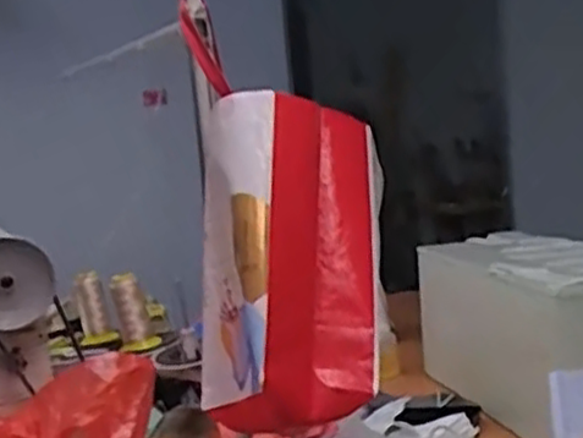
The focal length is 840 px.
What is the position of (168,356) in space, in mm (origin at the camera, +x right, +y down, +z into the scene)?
(-170, 190, 1163)

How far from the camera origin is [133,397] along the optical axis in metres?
1.101

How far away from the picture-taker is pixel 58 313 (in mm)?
1168

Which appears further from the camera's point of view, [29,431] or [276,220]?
[29,431]

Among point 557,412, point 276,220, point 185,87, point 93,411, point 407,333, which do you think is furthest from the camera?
point 407,333

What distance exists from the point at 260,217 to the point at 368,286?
0.156 metres

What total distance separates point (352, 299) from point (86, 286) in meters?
0.551

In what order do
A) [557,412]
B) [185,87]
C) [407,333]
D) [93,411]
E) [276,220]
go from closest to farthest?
[276,220] < [93,411] < [557,412] < [185,87] < [407,333]

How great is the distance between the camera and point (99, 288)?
1.377 metres

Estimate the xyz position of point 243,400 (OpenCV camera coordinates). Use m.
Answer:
(-0.058, 0.219, 1.012)

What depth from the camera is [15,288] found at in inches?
43.06

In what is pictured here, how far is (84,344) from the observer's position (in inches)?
55.09

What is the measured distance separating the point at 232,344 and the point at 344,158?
263 mm

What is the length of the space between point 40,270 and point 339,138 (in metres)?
0.425

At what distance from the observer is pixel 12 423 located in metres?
1.085

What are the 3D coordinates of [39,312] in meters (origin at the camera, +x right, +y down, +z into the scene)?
(-0.334, 0.124, 1.126)

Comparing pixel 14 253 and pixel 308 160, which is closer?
pixel 308 160

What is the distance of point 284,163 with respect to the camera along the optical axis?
0.946m

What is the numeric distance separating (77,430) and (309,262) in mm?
366

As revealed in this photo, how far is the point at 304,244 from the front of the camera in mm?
985

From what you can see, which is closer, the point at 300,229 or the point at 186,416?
the point at 300,229

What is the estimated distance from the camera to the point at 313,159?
97.0cm

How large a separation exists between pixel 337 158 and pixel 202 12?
0.252 m
